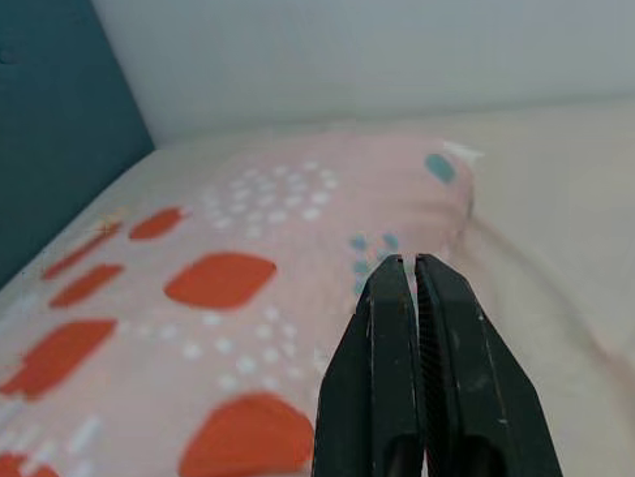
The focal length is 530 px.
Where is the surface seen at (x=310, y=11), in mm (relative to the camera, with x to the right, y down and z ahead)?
(-10, -366, 833)

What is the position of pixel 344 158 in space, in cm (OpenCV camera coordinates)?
(2.5, -7.2, 47.0)

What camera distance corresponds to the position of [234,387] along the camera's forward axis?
269mm

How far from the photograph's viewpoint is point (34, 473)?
0.244 m

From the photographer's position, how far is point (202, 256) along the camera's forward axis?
360mm

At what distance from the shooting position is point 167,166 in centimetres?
95.3

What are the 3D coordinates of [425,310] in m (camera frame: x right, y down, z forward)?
(0.018, 0.012, 0.089)

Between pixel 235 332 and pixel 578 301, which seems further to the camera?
pixel 578 301

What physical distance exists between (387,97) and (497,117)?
187mm

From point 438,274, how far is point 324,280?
0.788ft

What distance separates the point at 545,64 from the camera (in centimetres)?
78.4

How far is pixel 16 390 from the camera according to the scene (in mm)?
290

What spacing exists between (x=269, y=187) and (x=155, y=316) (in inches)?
6.34

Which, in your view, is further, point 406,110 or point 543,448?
point 406,110

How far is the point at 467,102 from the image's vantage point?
0.846m

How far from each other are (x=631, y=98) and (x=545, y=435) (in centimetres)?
86.5

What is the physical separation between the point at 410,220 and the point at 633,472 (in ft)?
0.740

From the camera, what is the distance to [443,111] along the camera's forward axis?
0.864 m

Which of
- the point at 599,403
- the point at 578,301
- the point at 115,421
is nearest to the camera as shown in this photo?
the point at 115,421

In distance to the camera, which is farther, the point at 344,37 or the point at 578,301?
the point at 344,37

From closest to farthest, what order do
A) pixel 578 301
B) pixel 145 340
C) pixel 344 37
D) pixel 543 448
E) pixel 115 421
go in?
pixel 543 448, pixel 115 421, pixel 145 340, pixel 578 301, pixel 344 37

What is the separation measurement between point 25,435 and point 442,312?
9.69 inches

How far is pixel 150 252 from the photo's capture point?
385mm
